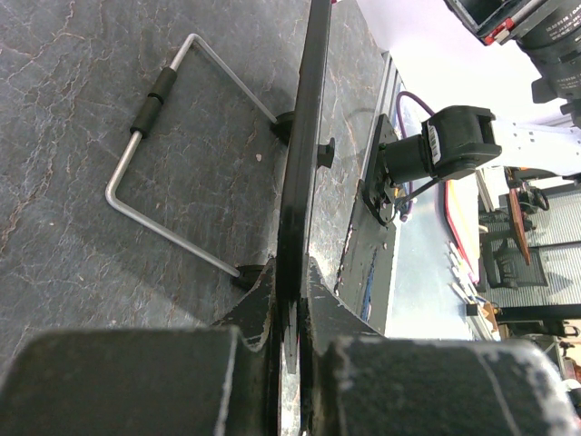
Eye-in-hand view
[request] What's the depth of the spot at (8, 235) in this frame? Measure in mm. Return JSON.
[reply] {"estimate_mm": 152}
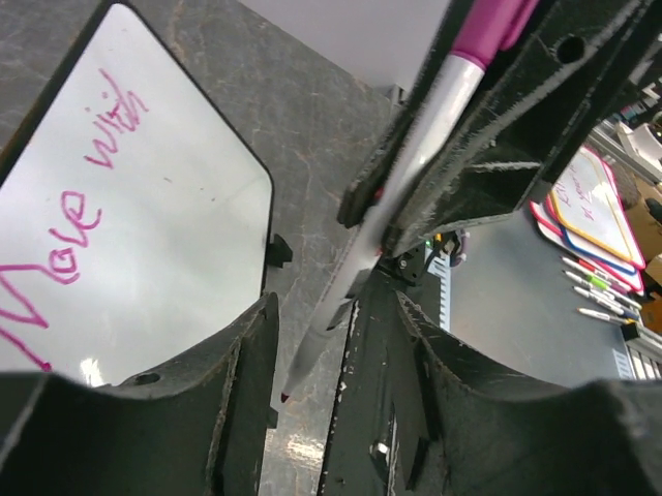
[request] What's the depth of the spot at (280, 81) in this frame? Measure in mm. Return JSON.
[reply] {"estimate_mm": 563}
